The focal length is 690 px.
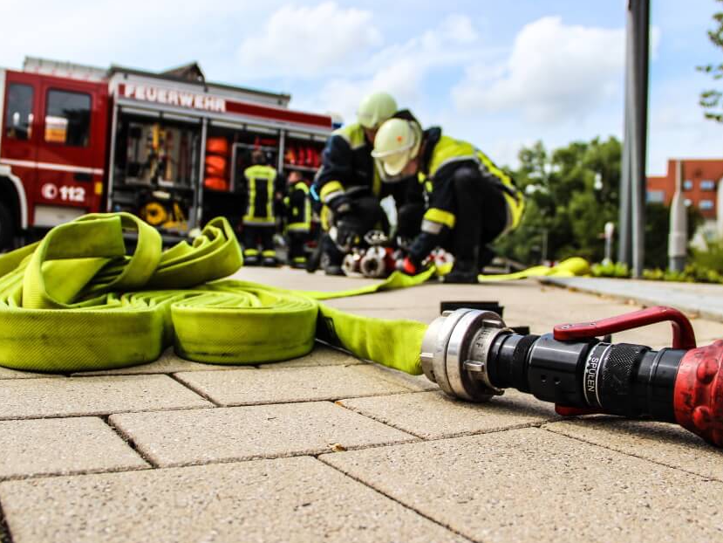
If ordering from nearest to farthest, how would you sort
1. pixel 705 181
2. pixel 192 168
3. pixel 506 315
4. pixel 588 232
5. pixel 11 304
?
1. pixel 11 304
2. pixel 506 315
3. pixel 192 168
4. pixel 588 232
5. pixel 705 181

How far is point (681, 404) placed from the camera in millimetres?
1423

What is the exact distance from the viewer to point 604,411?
5.24 ft

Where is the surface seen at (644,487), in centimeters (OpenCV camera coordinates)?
(50, 38, 125)

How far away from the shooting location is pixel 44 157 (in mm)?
10096

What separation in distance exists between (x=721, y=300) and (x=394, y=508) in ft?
14.5

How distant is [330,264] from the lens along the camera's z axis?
7.68 m

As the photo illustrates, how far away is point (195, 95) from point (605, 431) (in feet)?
37.4

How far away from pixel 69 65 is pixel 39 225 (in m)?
3.57

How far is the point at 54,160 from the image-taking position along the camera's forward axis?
33.3ft

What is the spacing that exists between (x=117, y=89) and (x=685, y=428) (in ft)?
35.8

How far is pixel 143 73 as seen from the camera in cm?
1157

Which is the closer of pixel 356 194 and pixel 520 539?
pixel 520 539

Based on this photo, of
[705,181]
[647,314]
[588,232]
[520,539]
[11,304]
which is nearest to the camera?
[520,539]

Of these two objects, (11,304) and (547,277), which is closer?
(11,304)

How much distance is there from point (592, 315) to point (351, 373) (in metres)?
2.27

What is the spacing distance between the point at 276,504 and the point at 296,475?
0.14 meters

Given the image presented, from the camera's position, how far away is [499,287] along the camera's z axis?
581 centimetres

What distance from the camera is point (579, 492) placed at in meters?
1.20

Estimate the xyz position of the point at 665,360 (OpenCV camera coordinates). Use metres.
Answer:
(0.64, 0.19, 1.48)

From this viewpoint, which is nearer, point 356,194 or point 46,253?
point 46,253

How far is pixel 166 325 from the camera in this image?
232 cm

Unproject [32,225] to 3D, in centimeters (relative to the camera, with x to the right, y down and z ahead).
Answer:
(-486, -68, 1003)
